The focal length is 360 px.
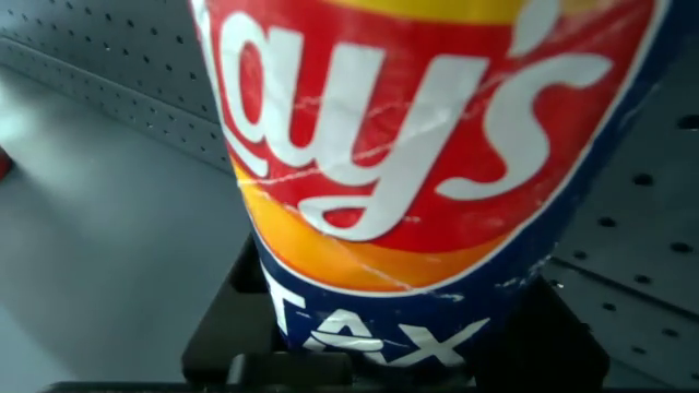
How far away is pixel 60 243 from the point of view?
0.281 m

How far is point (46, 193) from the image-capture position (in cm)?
32.4

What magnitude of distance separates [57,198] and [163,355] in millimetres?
201

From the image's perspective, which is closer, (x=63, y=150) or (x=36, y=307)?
(x=36, y=307)

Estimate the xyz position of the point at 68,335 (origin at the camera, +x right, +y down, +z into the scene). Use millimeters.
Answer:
(-176, 89, 228)

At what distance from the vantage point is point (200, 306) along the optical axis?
23.4 cm

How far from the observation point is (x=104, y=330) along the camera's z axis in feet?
0.751

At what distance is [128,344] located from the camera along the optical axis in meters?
0.221

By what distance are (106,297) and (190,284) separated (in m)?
0.057

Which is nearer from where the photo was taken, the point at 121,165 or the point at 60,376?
the point at 60,376

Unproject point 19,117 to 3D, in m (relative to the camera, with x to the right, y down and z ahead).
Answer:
(-0.369, -0.088, 0.408)

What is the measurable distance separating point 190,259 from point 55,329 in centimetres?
9.0

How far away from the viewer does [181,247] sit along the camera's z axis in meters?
0.268

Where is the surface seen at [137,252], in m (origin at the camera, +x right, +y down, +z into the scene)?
(-0.156, 0.043, 0.269)

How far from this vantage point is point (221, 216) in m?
0.285

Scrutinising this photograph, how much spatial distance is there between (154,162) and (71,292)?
0.132m

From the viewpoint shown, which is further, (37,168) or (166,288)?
(37,168)

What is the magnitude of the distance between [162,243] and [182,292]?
1.96 inches

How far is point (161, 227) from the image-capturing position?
283mm

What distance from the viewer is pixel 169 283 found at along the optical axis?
248mm
